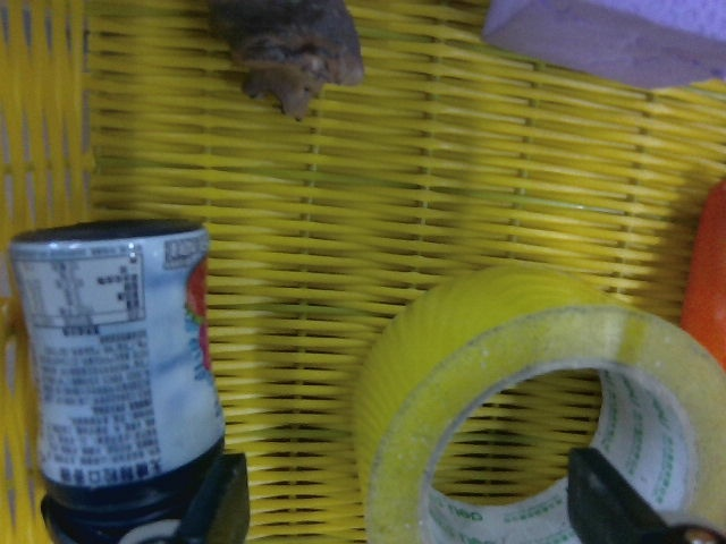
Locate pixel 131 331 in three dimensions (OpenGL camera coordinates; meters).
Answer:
(-0.058, -0.015, -0.127)

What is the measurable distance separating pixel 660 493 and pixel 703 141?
0.12 metres

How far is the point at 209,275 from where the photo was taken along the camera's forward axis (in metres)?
0.17

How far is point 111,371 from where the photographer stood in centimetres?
12.7

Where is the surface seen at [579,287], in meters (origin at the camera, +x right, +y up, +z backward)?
(0.065, -0.006, -0.162)

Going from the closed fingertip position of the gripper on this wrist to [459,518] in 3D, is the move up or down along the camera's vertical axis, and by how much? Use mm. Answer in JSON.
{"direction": "down", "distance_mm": 30}

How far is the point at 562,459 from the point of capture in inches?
8.07

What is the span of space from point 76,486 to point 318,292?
8.7 cm

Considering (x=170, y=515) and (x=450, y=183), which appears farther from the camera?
(x=450, y=183)

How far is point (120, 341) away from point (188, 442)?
0.03m

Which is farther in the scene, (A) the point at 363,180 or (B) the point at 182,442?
(A) the point at 363,180

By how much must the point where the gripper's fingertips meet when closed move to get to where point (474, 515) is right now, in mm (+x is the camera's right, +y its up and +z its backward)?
(28, -32, -35)

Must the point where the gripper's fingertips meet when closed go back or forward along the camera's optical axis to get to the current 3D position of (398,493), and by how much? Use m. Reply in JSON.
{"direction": "back", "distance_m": 0.019}

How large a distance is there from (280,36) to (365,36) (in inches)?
1.47

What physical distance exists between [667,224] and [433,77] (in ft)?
0.32

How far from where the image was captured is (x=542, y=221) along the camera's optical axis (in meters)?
0.18

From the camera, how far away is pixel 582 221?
0.599 ft

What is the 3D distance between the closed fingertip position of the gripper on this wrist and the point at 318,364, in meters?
0.05

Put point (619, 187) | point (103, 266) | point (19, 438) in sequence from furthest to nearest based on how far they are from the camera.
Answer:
point (619, 187)
point (19, 438)
point (103, 266)

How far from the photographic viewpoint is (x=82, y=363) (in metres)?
0.13

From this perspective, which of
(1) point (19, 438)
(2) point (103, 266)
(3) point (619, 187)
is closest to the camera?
(2) point (103, 266)

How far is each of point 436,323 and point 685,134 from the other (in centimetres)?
11.0

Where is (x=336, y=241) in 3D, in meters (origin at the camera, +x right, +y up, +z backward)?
(-0.011, 0.009, -0.175)

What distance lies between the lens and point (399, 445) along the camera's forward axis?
137 mm

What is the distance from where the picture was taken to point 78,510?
0.13m

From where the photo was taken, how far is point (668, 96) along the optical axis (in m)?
0.17
